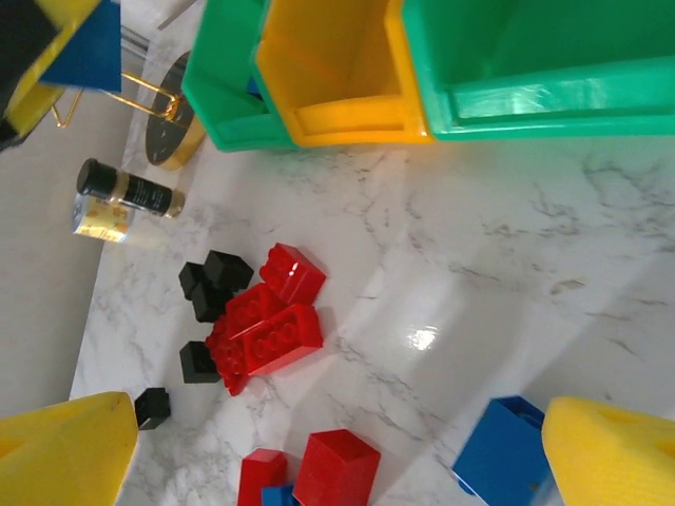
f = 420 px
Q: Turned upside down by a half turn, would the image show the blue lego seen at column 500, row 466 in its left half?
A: yes
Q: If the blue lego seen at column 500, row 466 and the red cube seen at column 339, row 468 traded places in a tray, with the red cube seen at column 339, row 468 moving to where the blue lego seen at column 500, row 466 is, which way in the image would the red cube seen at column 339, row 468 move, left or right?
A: right
